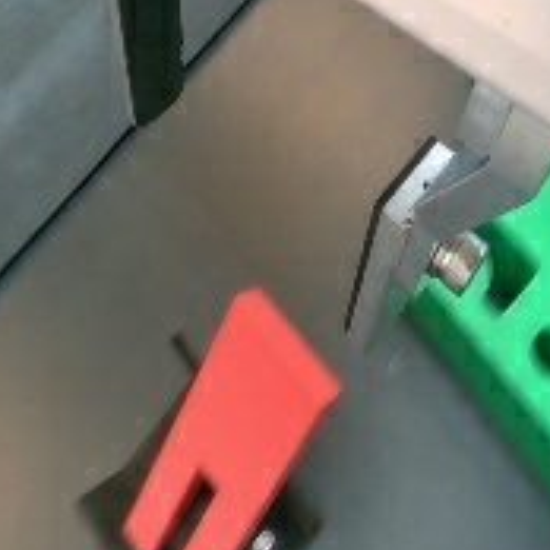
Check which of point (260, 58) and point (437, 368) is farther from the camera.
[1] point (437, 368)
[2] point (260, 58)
2

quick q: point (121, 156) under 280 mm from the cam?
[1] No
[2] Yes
1

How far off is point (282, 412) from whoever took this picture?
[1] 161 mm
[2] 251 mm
2

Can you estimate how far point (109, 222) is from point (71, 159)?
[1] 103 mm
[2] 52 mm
2

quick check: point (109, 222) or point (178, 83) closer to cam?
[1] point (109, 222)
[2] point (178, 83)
2

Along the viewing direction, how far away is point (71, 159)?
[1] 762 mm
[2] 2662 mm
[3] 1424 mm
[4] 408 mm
4

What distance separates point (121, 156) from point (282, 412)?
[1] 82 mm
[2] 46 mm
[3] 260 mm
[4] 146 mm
3

